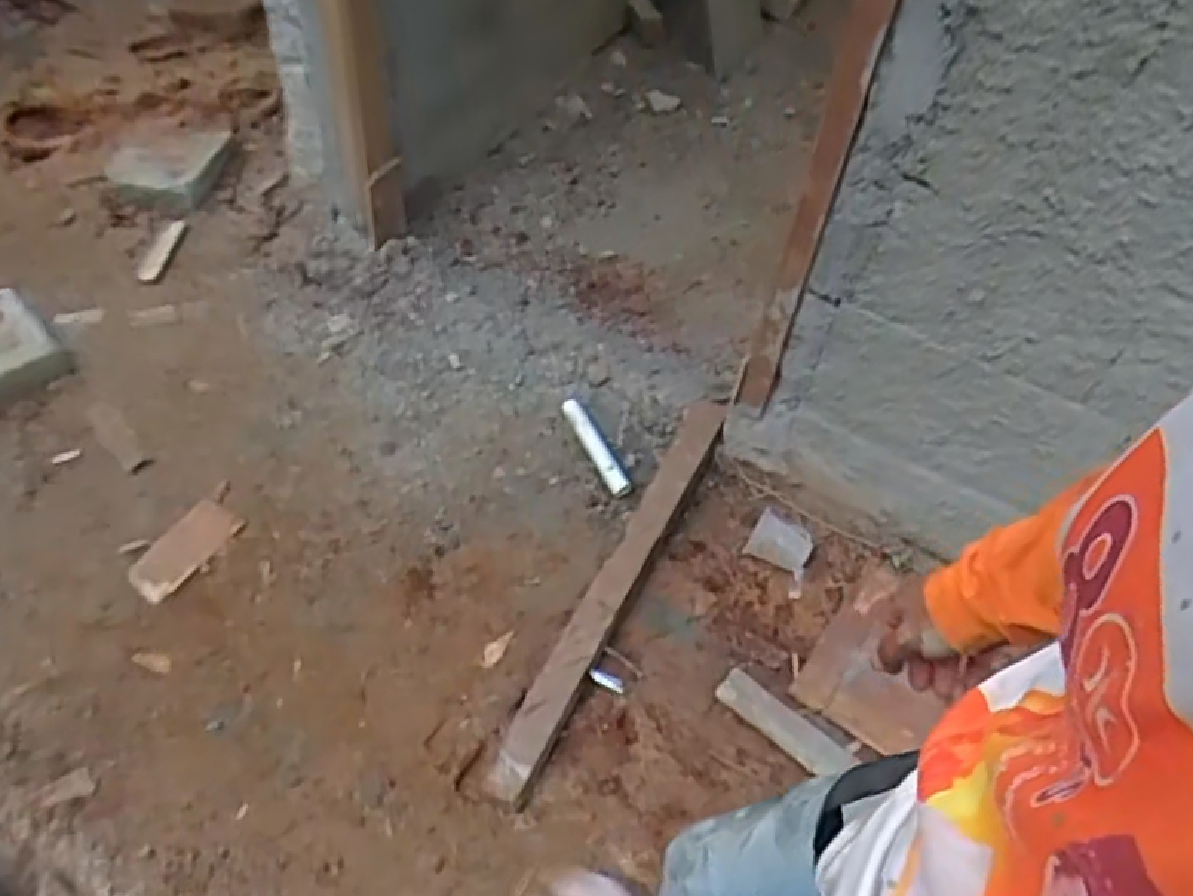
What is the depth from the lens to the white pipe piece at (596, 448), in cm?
164.6
